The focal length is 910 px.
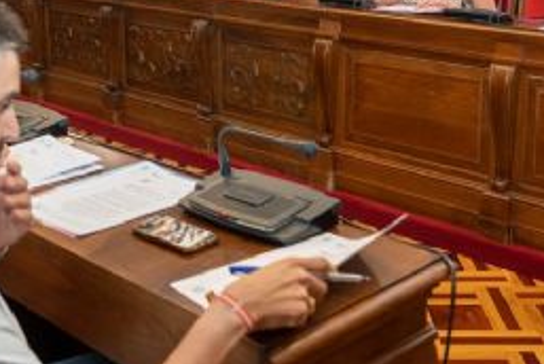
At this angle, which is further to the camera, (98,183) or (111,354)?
(98,183)

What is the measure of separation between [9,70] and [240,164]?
325 cm

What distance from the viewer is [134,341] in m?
1.42

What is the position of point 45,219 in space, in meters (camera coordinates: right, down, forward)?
(-0.40, 0.06, 1.61)

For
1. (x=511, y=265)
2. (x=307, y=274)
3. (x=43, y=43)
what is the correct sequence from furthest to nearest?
(x=43, y=43), (x=511, y=265), (x=307, y=274)

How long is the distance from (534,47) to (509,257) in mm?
777

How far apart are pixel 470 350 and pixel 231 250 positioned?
165cm

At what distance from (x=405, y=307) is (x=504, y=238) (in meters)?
2.12

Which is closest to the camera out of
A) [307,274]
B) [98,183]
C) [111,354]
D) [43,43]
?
[307,274]

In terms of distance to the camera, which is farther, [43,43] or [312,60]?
[43,43]

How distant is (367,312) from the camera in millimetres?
1314

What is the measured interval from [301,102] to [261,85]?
0.25 m

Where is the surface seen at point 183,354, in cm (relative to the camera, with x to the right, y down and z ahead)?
(-11, 20, 110)

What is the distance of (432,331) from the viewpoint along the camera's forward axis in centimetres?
149

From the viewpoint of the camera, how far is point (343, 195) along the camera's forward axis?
393cm

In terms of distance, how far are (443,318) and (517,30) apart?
1050mm

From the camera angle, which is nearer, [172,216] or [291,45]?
[172,216]

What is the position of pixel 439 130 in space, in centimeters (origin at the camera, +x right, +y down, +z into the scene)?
(65, -21, 355)

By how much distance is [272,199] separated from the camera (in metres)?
1.56

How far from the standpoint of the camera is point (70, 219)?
63.1 inches

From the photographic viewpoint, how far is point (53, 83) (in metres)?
5.48

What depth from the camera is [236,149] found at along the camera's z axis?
14.5 ft

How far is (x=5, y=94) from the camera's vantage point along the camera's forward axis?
3.56 ft
